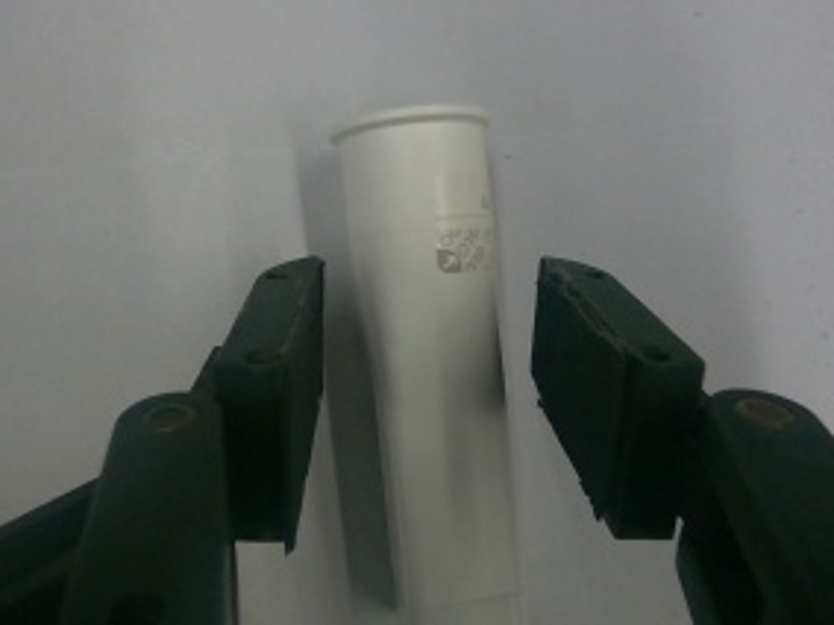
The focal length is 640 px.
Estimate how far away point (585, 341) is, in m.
0.079
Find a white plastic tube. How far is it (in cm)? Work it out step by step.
Position in the image: (412, 148)
Endpoints: (374, 372), (497, 363)
Apparent size = sqrt((497 - 374)^2 + (372 - 363)^2) = 123 px
Physical size: about 1.9 cm
Depth = focal length * physical size / apparent size = 640 * 1.9 / 123 = 9.9 cm
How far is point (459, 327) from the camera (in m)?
0.097
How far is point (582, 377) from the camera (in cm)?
8.0
